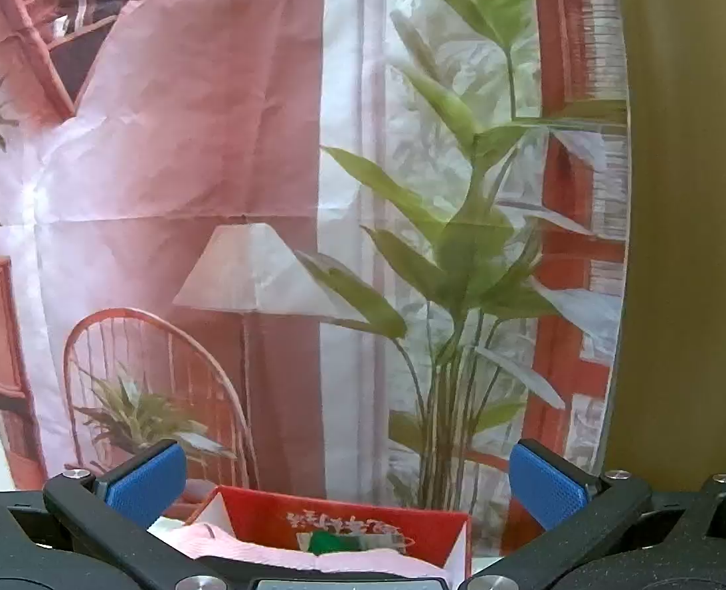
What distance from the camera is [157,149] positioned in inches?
26.91

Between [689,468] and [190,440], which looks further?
[190,440]

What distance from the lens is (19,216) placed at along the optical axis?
31.03 inches

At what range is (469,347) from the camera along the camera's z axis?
639 mm

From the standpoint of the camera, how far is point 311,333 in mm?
671

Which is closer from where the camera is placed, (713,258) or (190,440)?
(713,258)

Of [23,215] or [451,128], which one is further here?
[23,215]

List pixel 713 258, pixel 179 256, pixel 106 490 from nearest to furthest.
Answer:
1. pixel 106 490
2. pixel 713 258
3. pixel 179 256

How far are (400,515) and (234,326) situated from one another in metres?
0.346

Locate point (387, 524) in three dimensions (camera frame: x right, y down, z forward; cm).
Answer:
(3.0, 26.3, 52.7)

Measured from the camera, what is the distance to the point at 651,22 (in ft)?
1.691

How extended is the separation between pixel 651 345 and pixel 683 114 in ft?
1.028

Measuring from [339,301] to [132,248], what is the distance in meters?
0.344

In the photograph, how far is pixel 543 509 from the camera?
0.327 feet

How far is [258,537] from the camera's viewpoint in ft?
1.857

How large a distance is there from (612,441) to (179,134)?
76.4 cm

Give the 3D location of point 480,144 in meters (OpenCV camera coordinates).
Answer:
(0.145, -0.186, 0.581)

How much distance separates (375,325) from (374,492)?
0.271 metres

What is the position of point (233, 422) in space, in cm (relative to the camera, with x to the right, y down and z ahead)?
(-19.6, 19.2, 71.7)

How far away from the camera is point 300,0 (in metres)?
0.596

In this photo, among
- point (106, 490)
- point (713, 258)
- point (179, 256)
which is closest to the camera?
point (106, 490)

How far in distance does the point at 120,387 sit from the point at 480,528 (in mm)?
631

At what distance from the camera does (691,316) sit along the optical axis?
0.557 m
